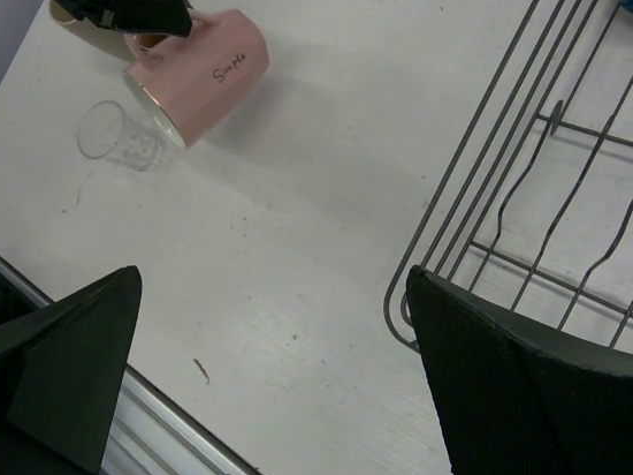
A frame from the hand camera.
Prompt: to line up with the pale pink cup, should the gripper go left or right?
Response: Left.

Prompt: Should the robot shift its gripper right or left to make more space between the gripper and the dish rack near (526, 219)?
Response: Left.

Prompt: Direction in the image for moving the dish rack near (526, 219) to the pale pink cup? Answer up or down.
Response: Up.

